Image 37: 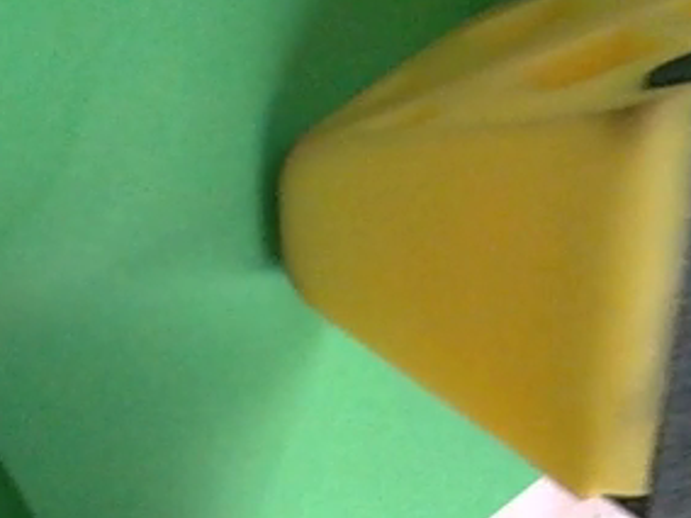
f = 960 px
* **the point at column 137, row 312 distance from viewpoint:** 85mm
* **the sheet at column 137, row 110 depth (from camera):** 80mm
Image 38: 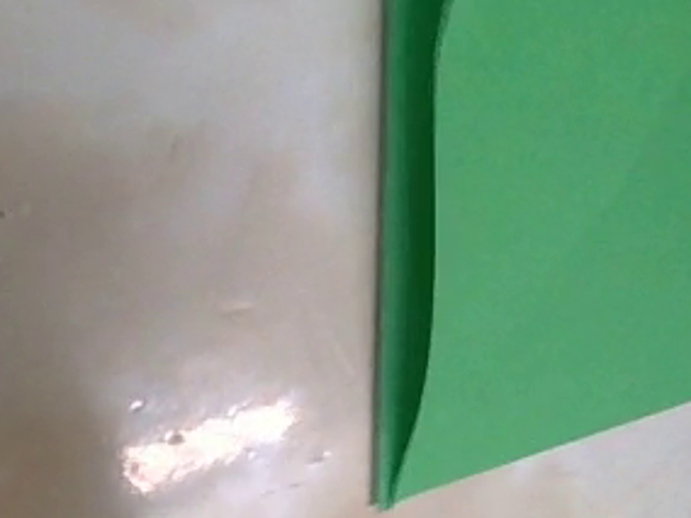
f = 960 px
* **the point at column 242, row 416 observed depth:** 112mm
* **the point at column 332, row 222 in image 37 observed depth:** 88mm
